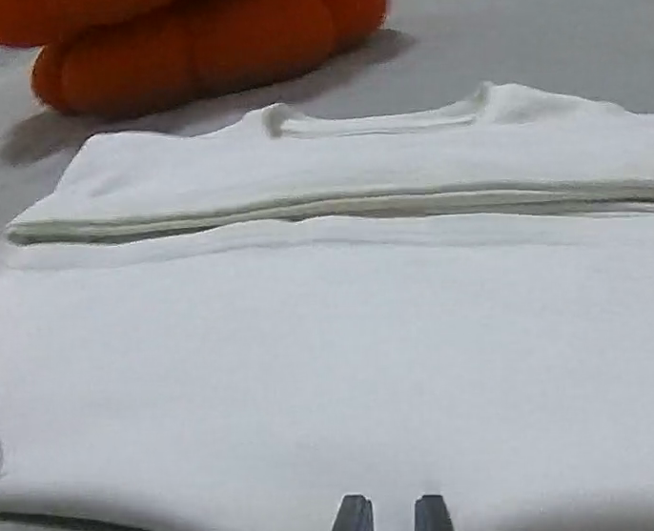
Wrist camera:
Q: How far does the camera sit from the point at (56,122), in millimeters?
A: 669 millimeters
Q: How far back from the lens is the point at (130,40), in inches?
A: 22.4 inches
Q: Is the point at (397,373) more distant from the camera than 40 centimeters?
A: nope
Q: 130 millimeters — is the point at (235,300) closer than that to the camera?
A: nope
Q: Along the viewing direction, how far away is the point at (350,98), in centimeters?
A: 50.7 centimeters
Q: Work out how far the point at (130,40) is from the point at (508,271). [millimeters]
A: 449 millimeters
